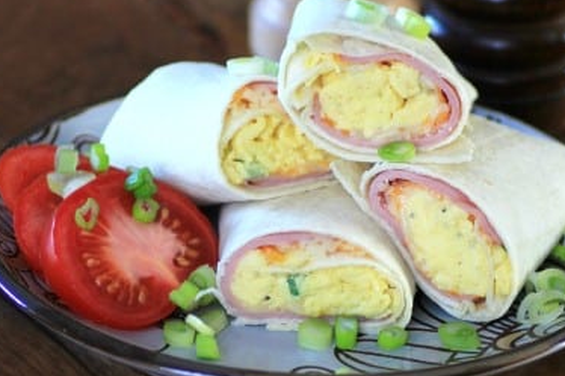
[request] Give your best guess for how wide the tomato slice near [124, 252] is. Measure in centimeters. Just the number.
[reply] 6.0
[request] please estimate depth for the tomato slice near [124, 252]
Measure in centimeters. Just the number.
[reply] 71.8
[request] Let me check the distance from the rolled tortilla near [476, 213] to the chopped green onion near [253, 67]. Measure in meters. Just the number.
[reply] 0.096
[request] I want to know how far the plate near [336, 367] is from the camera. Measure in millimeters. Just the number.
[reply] 692
